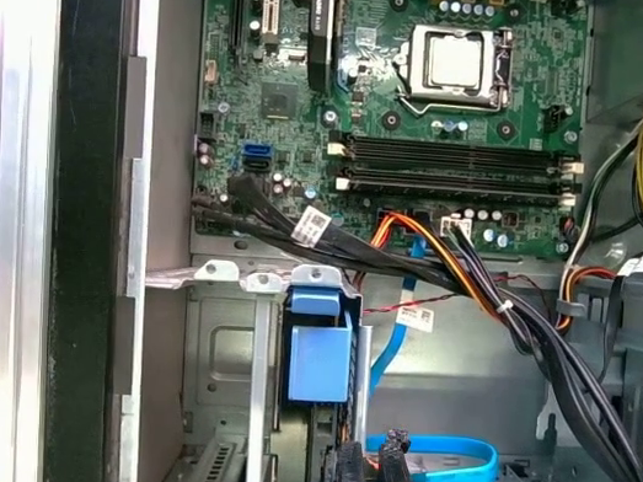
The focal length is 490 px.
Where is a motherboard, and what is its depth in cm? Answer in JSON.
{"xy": [370, 94], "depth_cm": 30.5}
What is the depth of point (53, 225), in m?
0.147
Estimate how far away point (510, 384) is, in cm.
33.9
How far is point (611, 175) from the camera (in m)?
0.310
